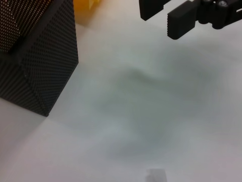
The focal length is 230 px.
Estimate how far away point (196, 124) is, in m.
0.244
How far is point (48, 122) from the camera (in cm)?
22.9
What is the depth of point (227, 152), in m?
0.234
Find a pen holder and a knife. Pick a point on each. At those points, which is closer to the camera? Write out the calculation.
Pen holder: pixel (38, 64), depth ~ 16.3 cm
Knife: pixel (155, 175), depth ~ 21.8 cm
Comparison: 16.3 < 21.8
Answer: pen holder
